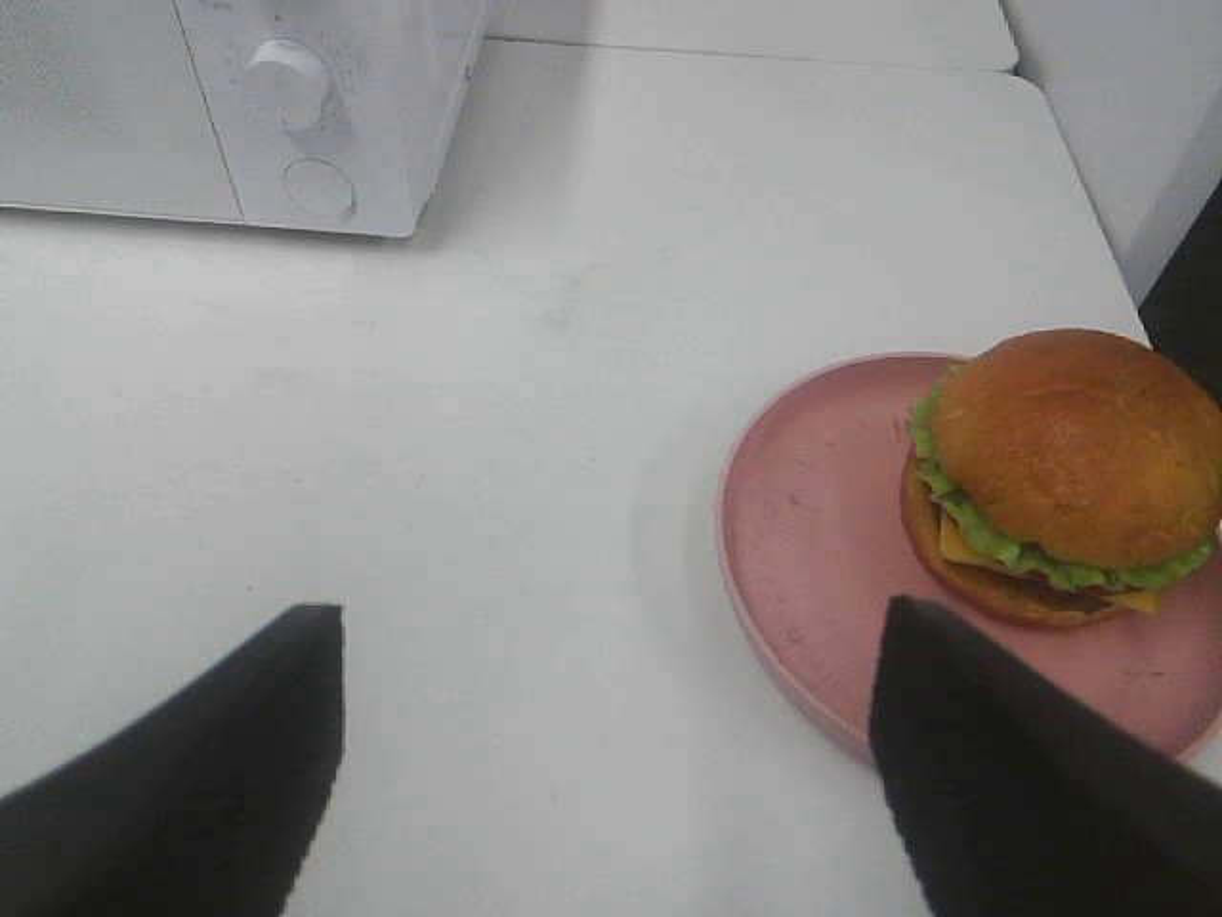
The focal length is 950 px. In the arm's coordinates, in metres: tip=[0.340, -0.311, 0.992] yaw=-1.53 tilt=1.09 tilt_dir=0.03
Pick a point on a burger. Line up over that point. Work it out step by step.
Burger: at (1060, 480)
Going straight down, the gripper lands: below the image
Gap right in the image: about 0.164 m
Gap up in the image: about 0.150 m
Image right, in the arm's axes = (cos(yaw), sin(yaw)) = (cos(-1.53), sin(-1.53)) = (0.041, -0.999)
Image up, in the arm's axes = (-sin(yaw), cos(yaw)) = (0.999, 0.041)
Move = gap right * image right + gap up * image up = 0.164 * (0.041, -0.999) + 0.150 * (0.999, 0.041) = (0.157, -0.158) m
New position = tip + move = (0.340, -0.311) + (0.157, -0.158) = (0.497, -0.469) m
Distance to move = sqrt(0.157^2 + (-0.158)^2) = 0.223 m
Already lined up (within 0.02 m)? 0.223 >= 0.02, so no
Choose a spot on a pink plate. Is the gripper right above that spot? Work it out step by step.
Pink plate: at (821, 518)
Going straight down, the gripper lands: below the image
Gap right in the image: about 0.103 m
Gap up in the image: about 0.189 m
Image right, in the arm's axes = (cos(yaw), sin(yaw)) = (cos(-1.53), sin(-1.53)) = (0.041, -0.999)
Image up, in the arm's axes = (-sin(yaw), cos(yaw)) = (0.999, 0.041)
Move = gap right * image right + gap up * image up = 0.103 * (0.041, -0.999) + 0.189 * (0.999, 0.041) = (0.193, -0.095) m
New position = tip + move = (0.340, -0.311) + (0.193, -0.095) = (0.533, -0.406) m
Distance to move = sqrt(0.193^2 + (-0.095)^2) = 0.215 m
Lined up (within 0.02 m)? 0.215 >= 0.02, so no
